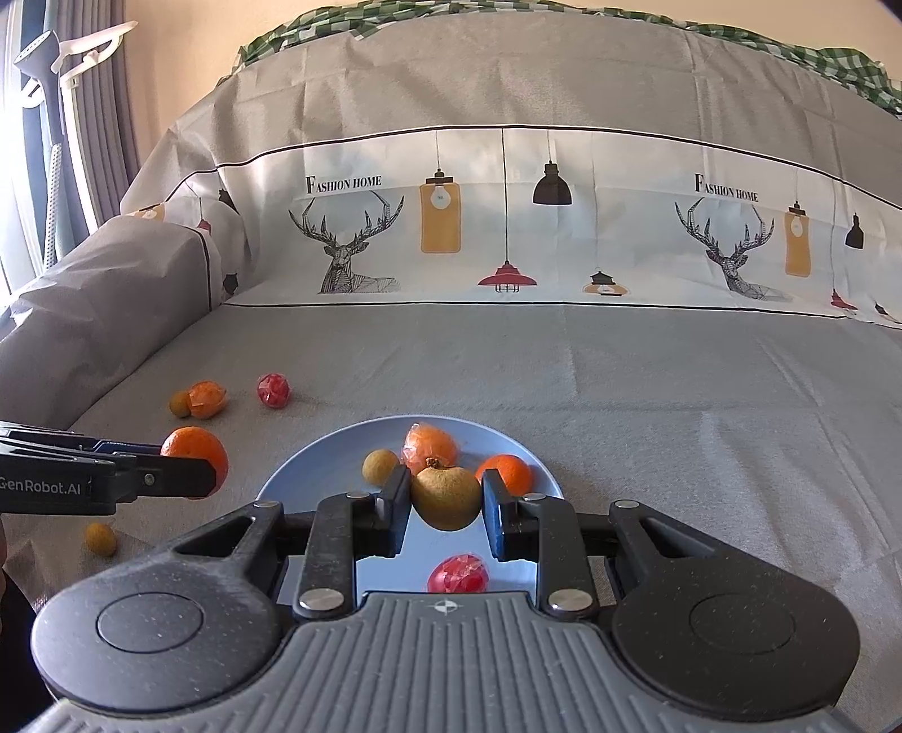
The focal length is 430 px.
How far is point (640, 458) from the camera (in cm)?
29.7
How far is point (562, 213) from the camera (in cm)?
56.7
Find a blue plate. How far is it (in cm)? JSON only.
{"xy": [324, 469], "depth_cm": 29.2}
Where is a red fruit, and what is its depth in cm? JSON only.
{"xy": [461, 573], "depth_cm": 20.4}
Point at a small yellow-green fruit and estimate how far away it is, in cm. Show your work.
Pixel: (380, 456)
Opposite edges: (367, 482), (389, 450)
Apparent size = √((389 − 367)² + (482 − 450)²) = 39 px
True size ≈ 2.7 cm
Distance from the camera = focal length × true size ÷ apparent size = 430 × 2.7 ÷ 39 = 29.8 cm
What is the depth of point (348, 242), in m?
0.631
